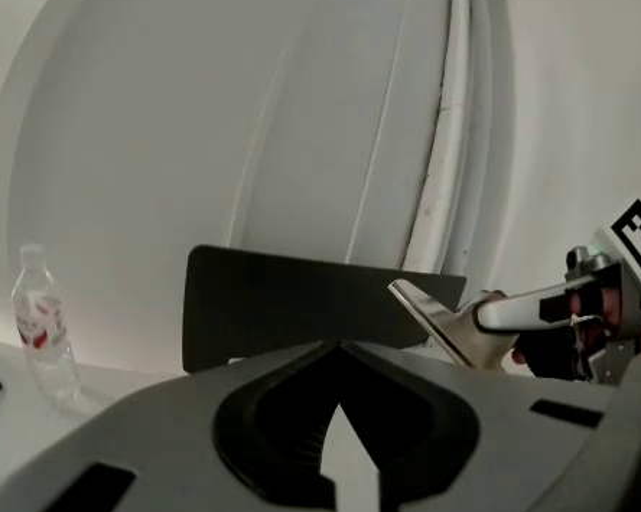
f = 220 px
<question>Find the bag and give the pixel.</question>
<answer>This photo doesn't show any bag.</answer>
<question>The spot at pixel <279, 320> — depth, in millimeters?</question>
<answer>The spot at pixel <279, 320> appears at a camera distance of 382 mm.</answer>
<question>Where in the image do you see the board, and how far from the camera (in millimeters)?</question>
<answer><292, 307>, 387 mm</answer>
